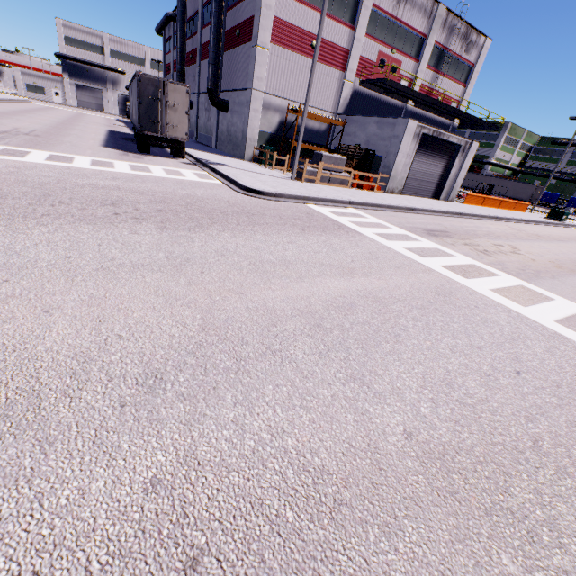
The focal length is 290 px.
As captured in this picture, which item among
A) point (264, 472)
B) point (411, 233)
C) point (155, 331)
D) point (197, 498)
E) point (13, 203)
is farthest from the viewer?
point (411, 233)

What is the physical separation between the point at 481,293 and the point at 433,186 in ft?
69.0

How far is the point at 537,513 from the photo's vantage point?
237cm

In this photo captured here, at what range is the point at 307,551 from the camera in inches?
73.2

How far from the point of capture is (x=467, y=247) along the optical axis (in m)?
11.1

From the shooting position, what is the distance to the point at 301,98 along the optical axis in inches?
914

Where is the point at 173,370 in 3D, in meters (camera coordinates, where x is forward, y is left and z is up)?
(2.97, 1.18, -0.85)

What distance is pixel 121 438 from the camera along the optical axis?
2.26 m

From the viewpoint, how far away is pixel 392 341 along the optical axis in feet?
13.9

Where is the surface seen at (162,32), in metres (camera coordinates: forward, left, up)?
(47.34, 20.64, 41.94)

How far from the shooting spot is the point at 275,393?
116 inches

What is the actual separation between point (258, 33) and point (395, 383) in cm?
2476

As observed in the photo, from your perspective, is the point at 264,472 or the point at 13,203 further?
the point at 13,203

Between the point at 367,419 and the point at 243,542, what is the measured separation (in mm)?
1536

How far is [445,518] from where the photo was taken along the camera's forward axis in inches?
86.4

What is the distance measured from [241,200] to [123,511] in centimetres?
1032

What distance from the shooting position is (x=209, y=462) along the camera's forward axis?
2232mm

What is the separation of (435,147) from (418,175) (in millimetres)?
2332

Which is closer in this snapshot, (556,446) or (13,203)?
(556,446)

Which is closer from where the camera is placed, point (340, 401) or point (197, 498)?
point (197, 498)

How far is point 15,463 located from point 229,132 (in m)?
28.6

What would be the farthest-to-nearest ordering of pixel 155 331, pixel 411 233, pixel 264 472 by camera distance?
pixel 411 233 > pixel 155 331 > pixel 264 472

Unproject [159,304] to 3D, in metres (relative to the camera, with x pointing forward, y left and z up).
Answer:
(3.95, 1.76, -0.23)
